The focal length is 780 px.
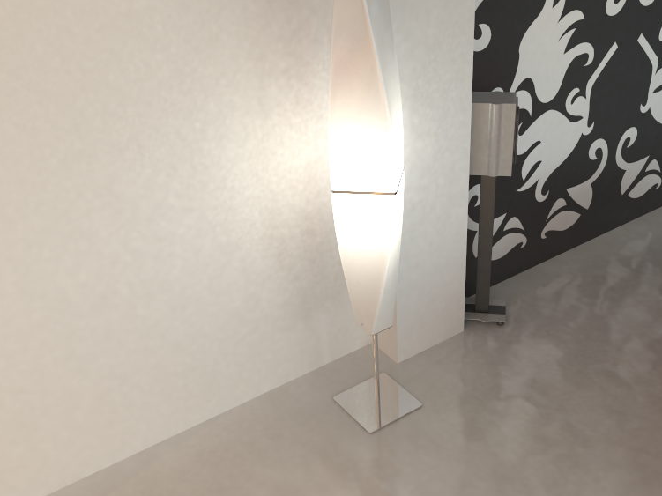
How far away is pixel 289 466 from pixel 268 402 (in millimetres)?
399

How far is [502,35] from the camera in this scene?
3370mm

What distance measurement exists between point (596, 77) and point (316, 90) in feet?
5.40

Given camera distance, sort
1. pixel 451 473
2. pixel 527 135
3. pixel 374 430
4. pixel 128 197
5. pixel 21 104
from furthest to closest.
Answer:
1. pixel 527 135
2. pixel 374 430
3. pixel 451 473
4. pixel 128 197
5. pixel 21 104

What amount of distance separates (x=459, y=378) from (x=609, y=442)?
691mm

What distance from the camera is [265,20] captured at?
2.73 meters

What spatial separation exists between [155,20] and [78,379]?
1.30m

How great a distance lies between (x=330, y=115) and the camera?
2.59 m

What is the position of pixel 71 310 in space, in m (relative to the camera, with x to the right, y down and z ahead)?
(-0.90, 0.22, 2.75)

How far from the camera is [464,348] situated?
360cm

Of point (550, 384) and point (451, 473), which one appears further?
point (550, 384)

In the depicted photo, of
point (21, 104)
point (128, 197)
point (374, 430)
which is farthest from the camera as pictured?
point (374, 430)

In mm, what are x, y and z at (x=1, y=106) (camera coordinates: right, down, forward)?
(-969, -416, 2361)

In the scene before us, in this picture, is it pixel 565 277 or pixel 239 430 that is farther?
pixel 565 277

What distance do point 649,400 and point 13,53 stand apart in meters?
2.71

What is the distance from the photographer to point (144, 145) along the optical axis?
8.72ft

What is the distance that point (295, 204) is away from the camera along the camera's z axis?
3.11 meters

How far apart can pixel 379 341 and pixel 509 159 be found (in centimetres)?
102

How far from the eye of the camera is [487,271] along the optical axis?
365 cm

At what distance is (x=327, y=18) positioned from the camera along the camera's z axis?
112 inches

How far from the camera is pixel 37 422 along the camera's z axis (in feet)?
9.34

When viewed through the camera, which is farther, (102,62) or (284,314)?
(284,314)

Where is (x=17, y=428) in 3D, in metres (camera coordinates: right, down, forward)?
(-1.12, 0.65, 2.81)
